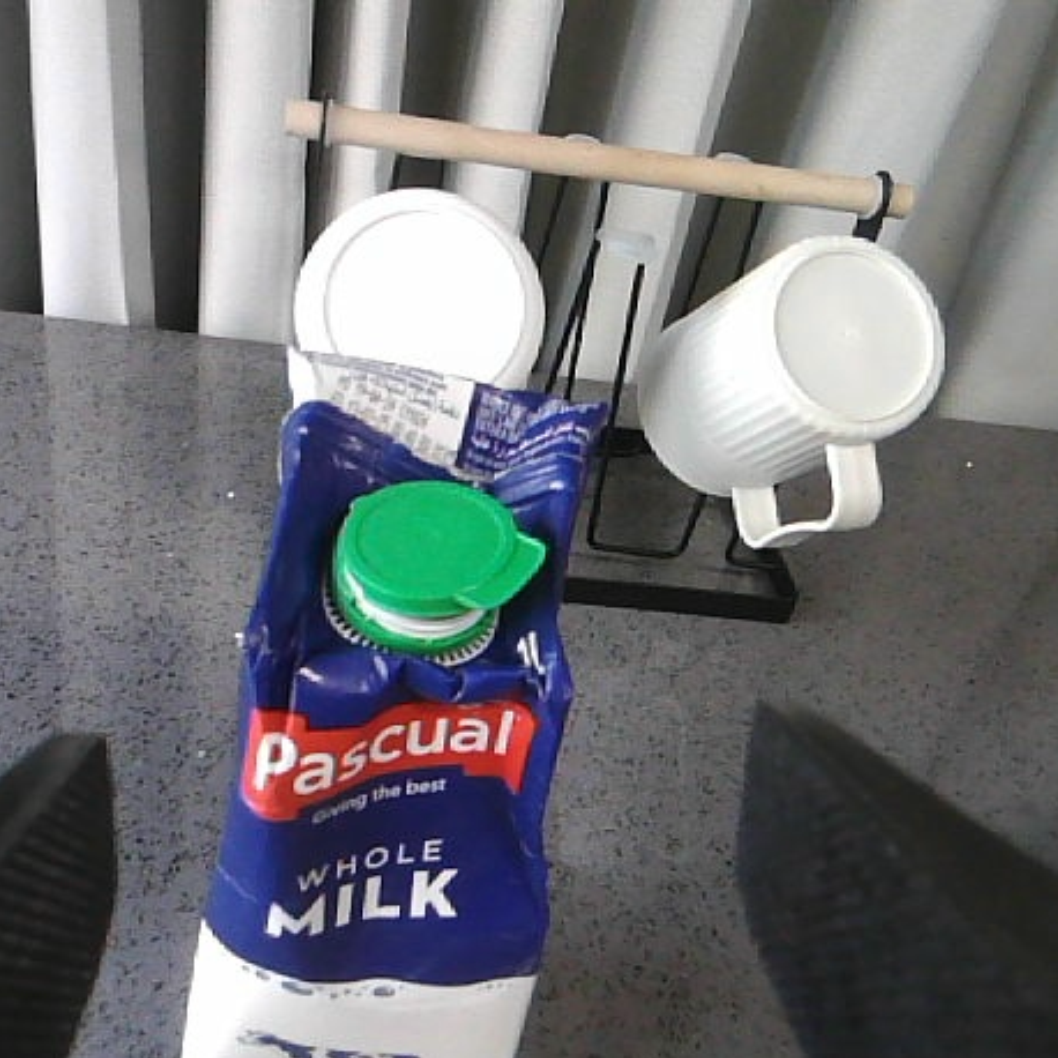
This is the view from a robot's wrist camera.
Q: Which way, left or right, is the correct direction to pan the camera to centre the cup?
Options: left | right
A: right
Q: To move the view from the cup over to the green cap @ (428, 553), should the frame pan left or right?
Options: right | left
A: left
Q: Suppose a person claims the green cap @ (428, 553) is farther from the lens than the cup. Is that person wrong or right?
Options: right | wrong
A: wrong
Q: Would a sleeve tailored to the cup be too loose on the green cap @ (428, 553)?
Options: no | yes
A: yes
Q: If the cup were picked up and set down right beside the green cap @ (428, 553), would it have moved mostly toward the camera or away from the camera?
Options: away from the camera | toward the camera
A: toward the camera
Q: If told to leave out the narrower object, which of the cup or the green cap @ (428, 553) would you keep?
Options: the green cap | the cup
A: the cup
